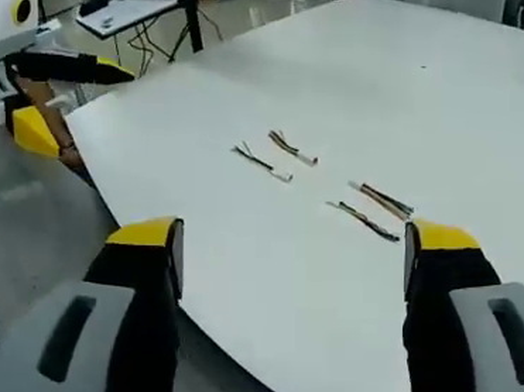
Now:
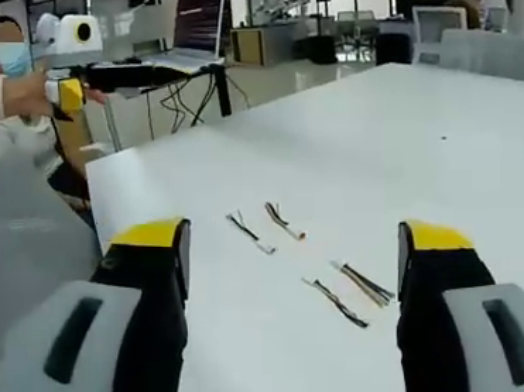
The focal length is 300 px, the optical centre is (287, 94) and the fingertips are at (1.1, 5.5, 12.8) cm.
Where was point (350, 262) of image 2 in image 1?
[368, 182]
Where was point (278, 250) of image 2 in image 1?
[294, 176]
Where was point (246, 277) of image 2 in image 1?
[261, 204]
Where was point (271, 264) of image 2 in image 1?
[287, 190]
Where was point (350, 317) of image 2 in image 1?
[381, 233]
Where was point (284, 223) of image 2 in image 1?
[294, 150]
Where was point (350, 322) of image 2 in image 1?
[381, 237]
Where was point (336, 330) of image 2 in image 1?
[362, 247]
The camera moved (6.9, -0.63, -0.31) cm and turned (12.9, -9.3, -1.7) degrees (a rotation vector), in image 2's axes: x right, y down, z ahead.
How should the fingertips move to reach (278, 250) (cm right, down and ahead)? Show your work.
Match in image 1: (294, 176)
Lens distortion: large, but it mostly cancels out here
With the camera's turn undone = (294, 176) rotated by (-12.9, 9.3, 1.7) degrees = (343, 258)
Parallax in x = 343 − 278 = 65 px
Pixels from centre = 343 − 287 = 56 px
Depth = (focal length × move right − pixels from centre × move ahead) ÷ parallax = (300 × 6.9 − 56 × (-0.31)) ÷ 65 = (2070 − (-17.36)) ÷ 65 = 2087.36 ÷ 65 = 32.1 cm
Right of the camera ≈ -1.0 cm
Down from the camera ≈ 18.5 cm
From the fingertips = (right, down, depth) − fingertips = (-1.0, 18.5, 32.1) − (1.1, 5.5, 12.8) = (-2.1, 13.0, 19.3) cm
Would the fingertips close on that exact spot? no
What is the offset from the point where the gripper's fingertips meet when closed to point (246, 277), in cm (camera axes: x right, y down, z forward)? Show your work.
Match in image 1: (261, 204)
Lens distortion: too large to triangulate
Estimated depth ≈ 27.3 cm
Right of the camera ≈ -4.3 cm
Down from the camera ≈ 19.4 cm
From the fingertips = (right, down, depth) − fingertips = (-4.3, 19.4, 27.3) − (1.1, 5.5, 12.8) = (-5.4, 13.9, 14.5) cm
Would the fingertips close on that exact spot? no
